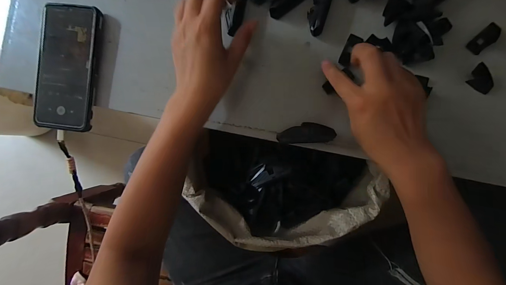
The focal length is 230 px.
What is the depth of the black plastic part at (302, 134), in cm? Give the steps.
Opposite edges: (276, 135), (336, 133)
True size ≈ 7.8 cm
Apparent size = √((336 − 276)² + (135 − 133)²) = 60 px
Depth = focal length × true size / apparent size = 230 × 7.8 / 60 = 29.9 cm
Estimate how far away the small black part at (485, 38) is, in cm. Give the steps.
Opposite edges: (470, 51), (499, 26)
True size ≈ 4.8 cm
Apparent size = √((499 − 470)² + (51 − 26)²) = 38 px
Depth = focal length × true size / apparent size = 230 × 4.8 / 38 = 29.1 cm
